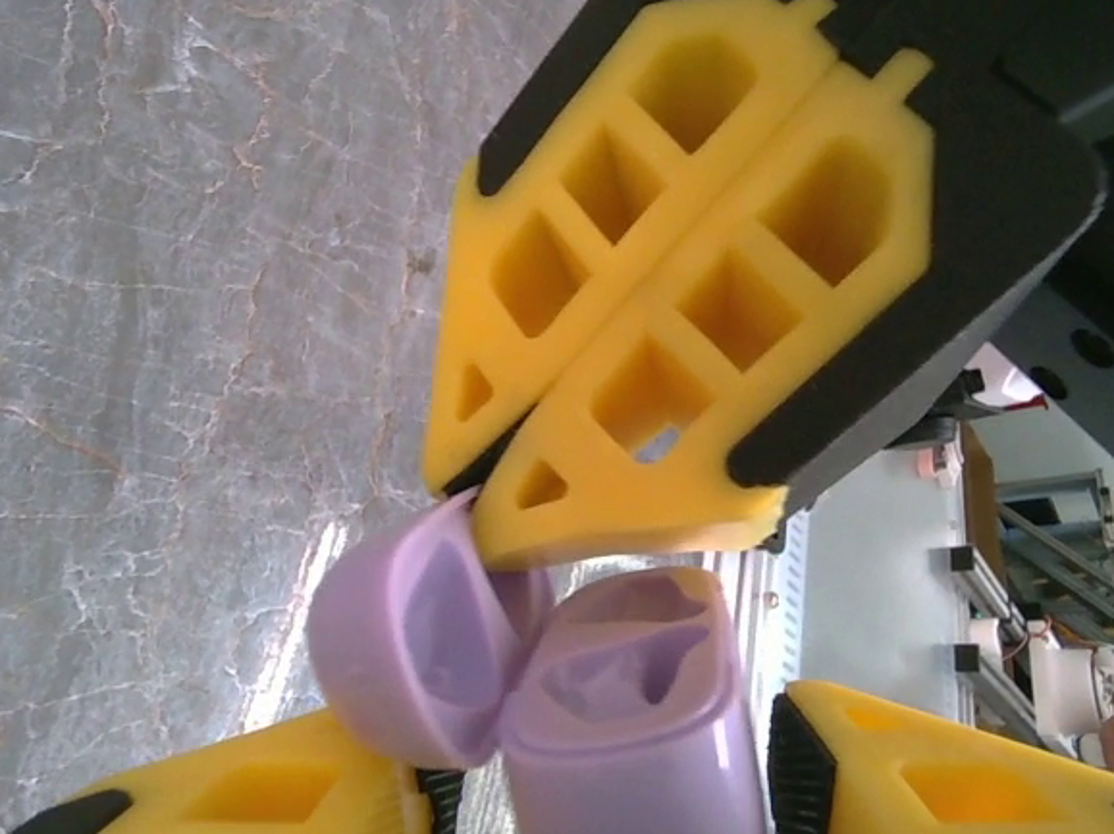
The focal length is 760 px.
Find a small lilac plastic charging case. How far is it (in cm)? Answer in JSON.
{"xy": [627, 736], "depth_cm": 5.6}
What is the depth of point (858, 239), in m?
0.074
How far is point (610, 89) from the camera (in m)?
0.076
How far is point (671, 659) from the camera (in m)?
0.071
